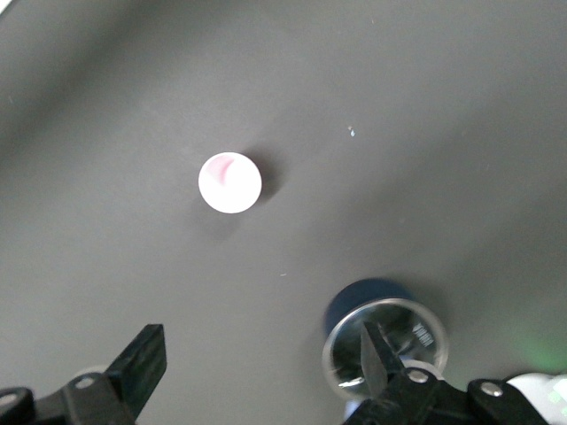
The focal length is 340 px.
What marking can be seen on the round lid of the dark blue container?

Small pale lettering

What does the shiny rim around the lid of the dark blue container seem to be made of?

The rim seems to be made of silvery metal.

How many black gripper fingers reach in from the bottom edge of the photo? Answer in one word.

Two

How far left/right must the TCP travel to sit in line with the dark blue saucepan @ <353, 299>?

right by 0.107 metres

